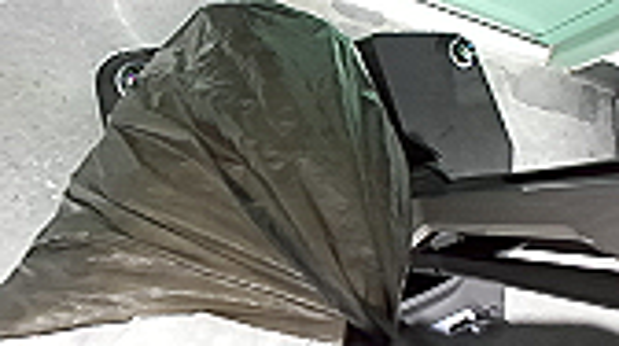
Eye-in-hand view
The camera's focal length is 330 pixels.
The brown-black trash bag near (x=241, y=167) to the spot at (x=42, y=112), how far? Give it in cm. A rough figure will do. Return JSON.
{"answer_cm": 67}
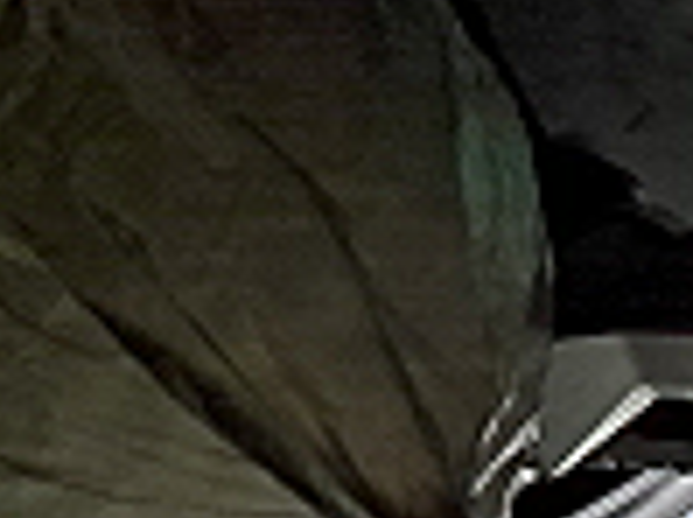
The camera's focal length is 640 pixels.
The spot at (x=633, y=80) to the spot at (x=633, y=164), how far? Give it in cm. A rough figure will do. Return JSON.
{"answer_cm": 7}
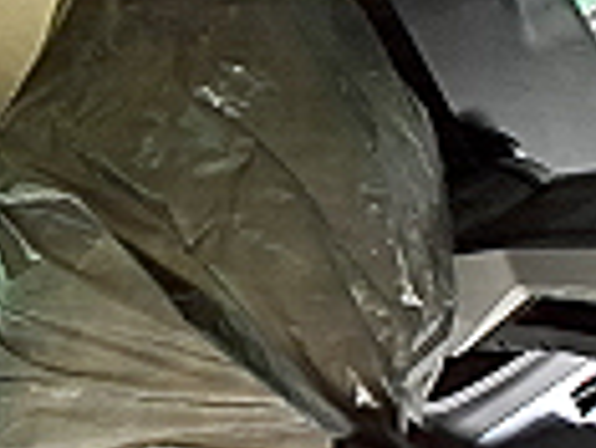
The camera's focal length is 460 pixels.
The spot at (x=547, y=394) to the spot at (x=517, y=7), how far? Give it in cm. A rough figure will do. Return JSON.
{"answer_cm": 43}
